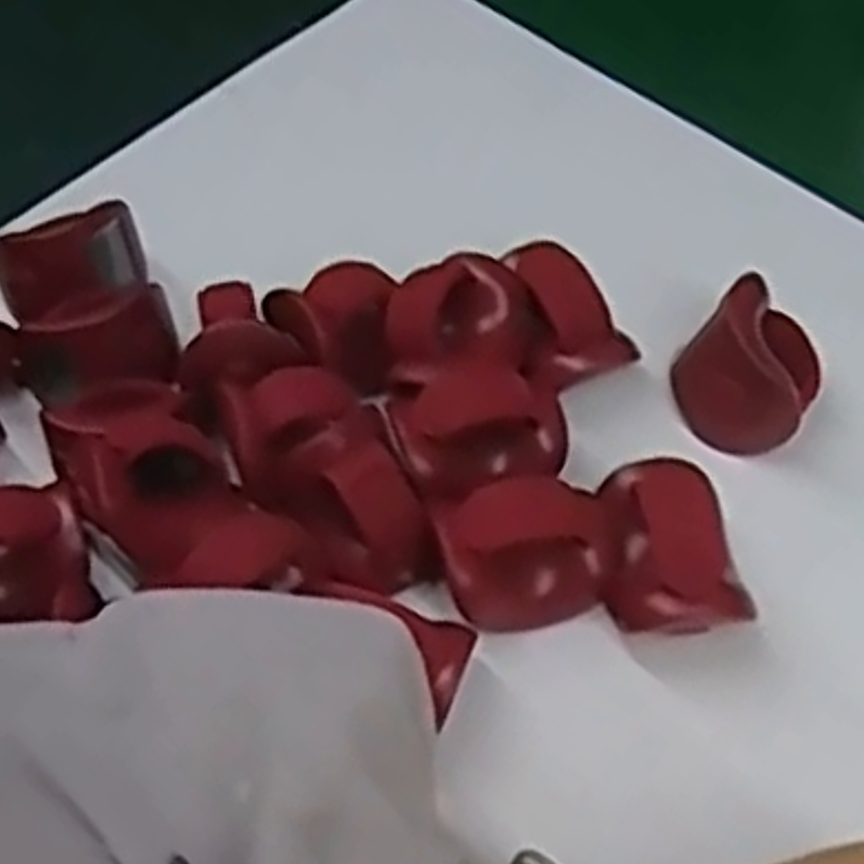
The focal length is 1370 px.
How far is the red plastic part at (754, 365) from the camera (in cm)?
33.5
